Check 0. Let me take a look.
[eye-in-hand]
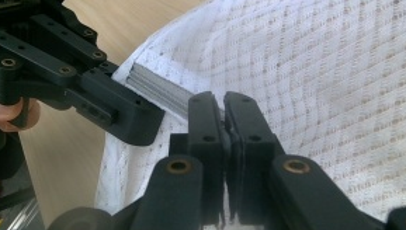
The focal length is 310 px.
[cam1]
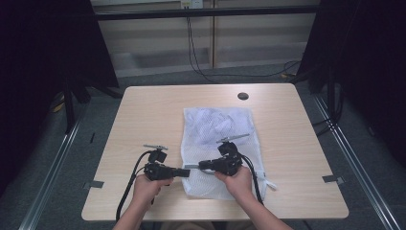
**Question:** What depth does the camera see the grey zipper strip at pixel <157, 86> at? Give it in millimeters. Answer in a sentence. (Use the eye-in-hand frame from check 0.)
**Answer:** The depth of the grey zipper strip at pixel <157, 86> is 108 mm.

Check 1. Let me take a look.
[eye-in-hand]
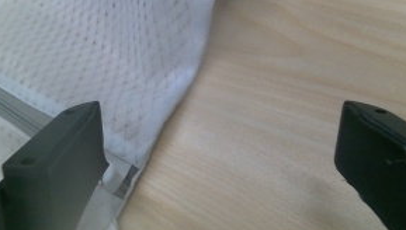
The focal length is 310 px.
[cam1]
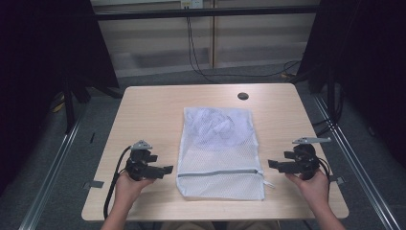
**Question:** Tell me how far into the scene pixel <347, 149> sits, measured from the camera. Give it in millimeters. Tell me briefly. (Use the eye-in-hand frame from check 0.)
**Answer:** Looking through the camera, pixel <347, 149> is about 134 mm away.

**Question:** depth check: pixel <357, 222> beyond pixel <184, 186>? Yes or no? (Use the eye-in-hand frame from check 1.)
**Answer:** no

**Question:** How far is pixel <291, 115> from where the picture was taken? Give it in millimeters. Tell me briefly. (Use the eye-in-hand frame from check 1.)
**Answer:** The image puts pixel <291, 115> at a depth of 156 mm.

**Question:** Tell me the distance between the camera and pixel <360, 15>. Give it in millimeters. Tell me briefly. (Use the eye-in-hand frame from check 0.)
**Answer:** Pixel <360, 15> lies at roughly 140 mm from the camera.

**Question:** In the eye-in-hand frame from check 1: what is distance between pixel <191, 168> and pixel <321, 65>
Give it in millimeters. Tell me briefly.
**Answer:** The distance separating pixel <191, 168> and pixel <321, 65> is roughly 88 mm.

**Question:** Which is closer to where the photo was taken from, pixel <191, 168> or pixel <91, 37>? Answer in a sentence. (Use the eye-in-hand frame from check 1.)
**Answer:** Looking at pixel <191, 168> and pixel <91, 37>, what sits nearer the lens is pixel <191, 168>.

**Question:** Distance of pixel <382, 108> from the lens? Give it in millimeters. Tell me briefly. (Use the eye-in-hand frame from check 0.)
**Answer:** Looking through the camera, pixel <382, 108> is about 130 mm away.

